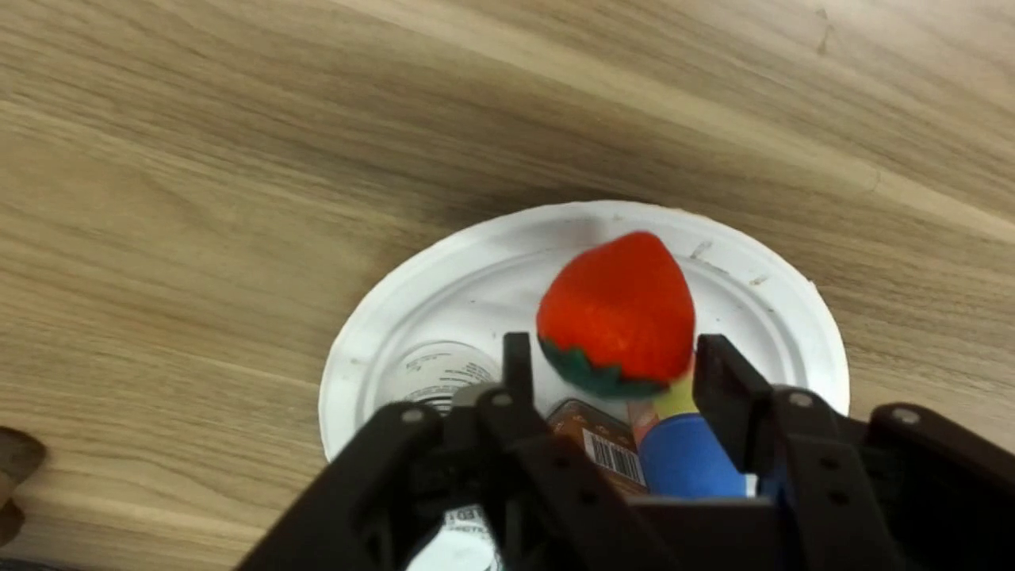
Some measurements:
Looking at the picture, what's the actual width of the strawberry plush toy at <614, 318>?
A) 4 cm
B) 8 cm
A

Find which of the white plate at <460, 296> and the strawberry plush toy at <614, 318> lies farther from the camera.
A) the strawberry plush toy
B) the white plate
B

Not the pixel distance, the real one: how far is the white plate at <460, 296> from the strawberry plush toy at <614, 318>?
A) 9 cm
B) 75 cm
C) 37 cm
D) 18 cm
A

